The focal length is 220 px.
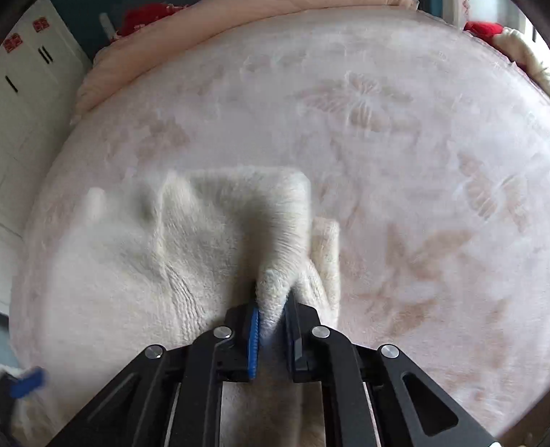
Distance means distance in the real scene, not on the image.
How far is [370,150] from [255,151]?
0.106 metres

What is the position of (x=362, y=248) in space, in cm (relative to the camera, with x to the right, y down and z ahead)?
(5.6, 1.5, 13.6)

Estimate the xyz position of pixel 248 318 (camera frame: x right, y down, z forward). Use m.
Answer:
(-0.011, 0.040, 0.088)

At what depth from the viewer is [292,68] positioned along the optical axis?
290 millimetres

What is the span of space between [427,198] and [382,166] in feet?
0.147

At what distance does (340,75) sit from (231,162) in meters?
0.201

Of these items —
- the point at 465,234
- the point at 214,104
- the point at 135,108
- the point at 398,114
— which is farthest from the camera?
the point at 135,108

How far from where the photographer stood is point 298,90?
249 millimetres

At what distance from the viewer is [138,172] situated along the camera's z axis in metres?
0.254

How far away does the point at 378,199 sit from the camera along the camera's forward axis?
0.150 metres

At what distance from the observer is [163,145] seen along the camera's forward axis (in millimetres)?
267

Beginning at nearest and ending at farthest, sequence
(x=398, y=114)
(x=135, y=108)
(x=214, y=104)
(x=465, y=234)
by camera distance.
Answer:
(x=465, y=234) < (x=398, y=114) < (x=214, y=104) < (x=135, y=108)

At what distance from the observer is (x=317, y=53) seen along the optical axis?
1.013 ft

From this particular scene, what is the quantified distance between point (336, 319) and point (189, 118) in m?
0.308

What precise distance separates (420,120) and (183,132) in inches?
11.34

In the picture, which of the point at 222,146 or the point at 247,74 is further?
the point at 247,74

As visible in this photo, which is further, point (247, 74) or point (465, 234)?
point (247, 74)

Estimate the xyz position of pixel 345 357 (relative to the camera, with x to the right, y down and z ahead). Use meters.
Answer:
(0.024, 0.044, 0.062)

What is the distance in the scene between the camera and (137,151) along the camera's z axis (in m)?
0.285

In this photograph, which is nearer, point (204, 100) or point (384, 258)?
point (384, 258)

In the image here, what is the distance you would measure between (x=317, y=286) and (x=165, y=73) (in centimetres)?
69.4

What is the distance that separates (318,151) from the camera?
7.32 inches

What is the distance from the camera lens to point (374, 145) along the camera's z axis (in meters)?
0.176
